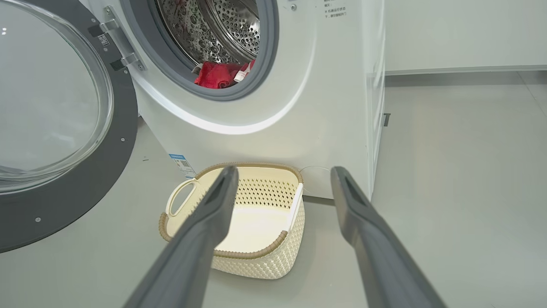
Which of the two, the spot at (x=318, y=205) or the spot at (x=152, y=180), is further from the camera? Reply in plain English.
Of the spot at (x=318, y=205) and the spot at (x=152, y=180), the one with the larger depth is the spot at (x=152, y=180).

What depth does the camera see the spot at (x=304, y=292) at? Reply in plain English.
The depth of the spot at (x=304, y=292) is 447 millimeters.

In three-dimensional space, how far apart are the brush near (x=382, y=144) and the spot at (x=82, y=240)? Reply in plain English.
I can't tell, because I don't see any brush.

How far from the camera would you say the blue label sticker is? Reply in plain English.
Seen from the camera, the blue label sticker lies at a depth of 714 millimeters.

